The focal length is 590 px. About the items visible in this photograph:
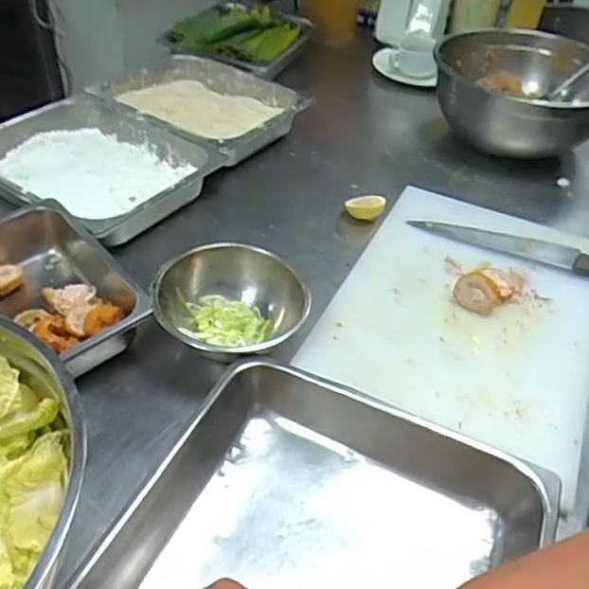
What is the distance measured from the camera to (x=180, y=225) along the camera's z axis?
2.855ft

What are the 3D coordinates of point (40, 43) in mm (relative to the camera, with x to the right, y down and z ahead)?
(-996, -985, 2323)

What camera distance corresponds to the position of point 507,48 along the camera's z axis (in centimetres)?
122.0

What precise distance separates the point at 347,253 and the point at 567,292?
11.82 inches

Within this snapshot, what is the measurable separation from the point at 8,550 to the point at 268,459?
0.251 meters

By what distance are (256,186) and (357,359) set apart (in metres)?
0.397

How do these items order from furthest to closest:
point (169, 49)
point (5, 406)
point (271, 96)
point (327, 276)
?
point (169, 49) → point (271, 96) → point (327, 276) → point (5, 406)

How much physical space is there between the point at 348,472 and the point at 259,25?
123.0 cm

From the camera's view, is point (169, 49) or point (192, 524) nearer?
point (192, 524)

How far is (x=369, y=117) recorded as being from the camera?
1226 millimetres

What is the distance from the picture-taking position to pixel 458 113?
1038 millimetres

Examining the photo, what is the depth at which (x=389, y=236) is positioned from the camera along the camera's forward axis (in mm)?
847

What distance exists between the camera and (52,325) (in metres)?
0.672

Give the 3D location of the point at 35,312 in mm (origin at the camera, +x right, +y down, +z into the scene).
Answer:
(-312, 21, 713)

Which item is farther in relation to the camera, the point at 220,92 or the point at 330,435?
the point at 220,92

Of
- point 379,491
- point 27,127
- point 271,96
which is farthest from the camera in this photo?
point 271,96

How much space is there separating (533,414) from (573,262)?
311 mm

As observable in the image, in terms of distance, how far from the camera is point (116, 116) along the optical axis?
40.12 inches

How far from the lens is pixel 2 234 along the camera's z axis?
2.584ft

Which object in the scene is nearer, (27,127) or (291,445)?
(291,445)

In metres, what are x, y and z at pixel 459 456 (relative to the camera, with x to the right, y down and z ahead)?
(0.151, 0.148, 0.542)

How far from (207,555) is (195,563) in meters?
0.014

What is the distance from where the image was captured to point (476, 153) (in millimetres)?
1080
